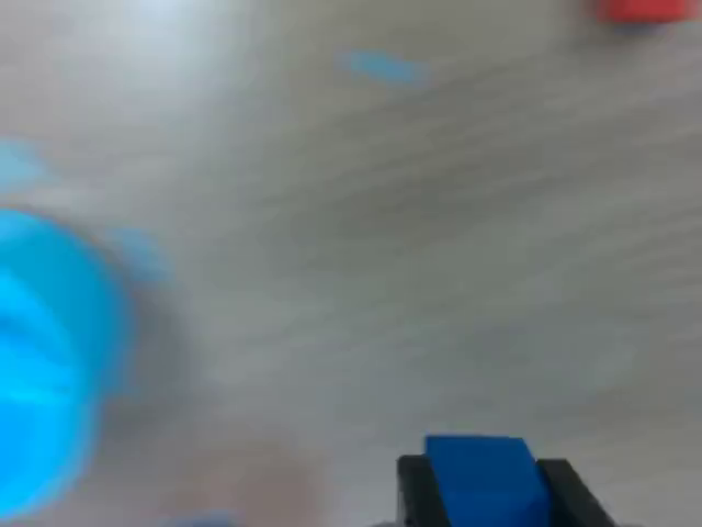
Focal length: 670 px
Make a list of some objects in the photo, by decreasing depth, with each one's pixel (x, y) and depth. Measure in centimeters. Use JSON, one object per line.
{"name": "blue tape piece", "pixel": [380, 66], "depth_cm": 25.1}
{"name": "blue plastic cup", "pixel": [66, 323], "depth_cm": 20.5}

